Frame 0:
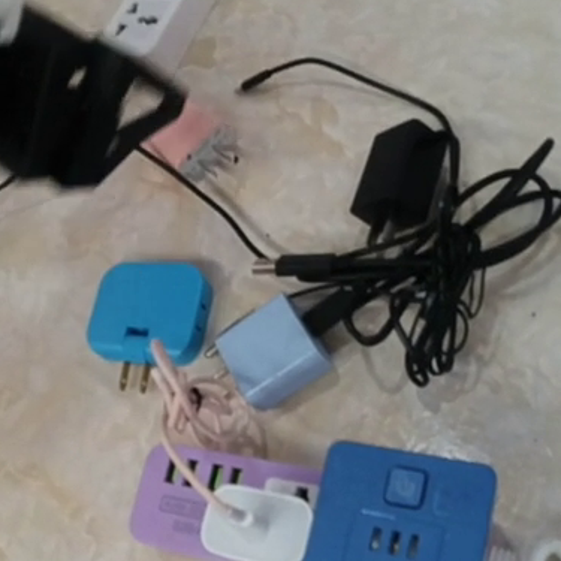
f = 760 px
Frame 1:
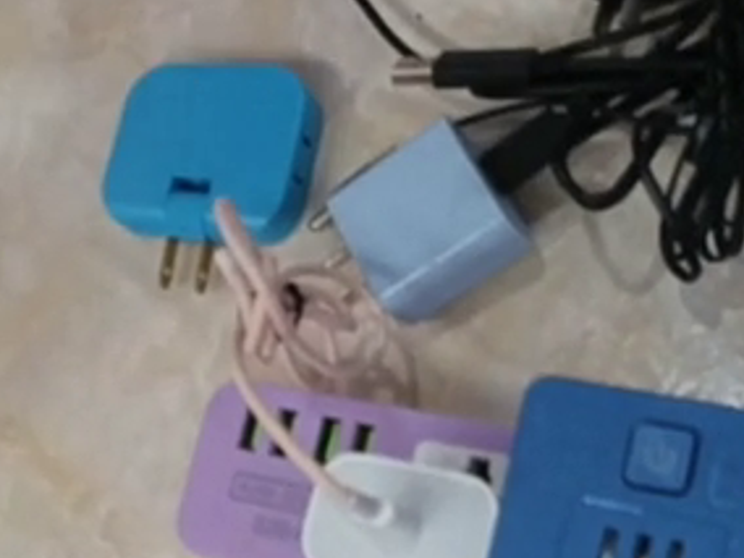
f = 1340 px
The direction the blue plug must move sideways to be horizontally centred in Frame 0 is right.
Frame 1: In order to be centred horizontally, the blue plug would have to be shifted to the right.
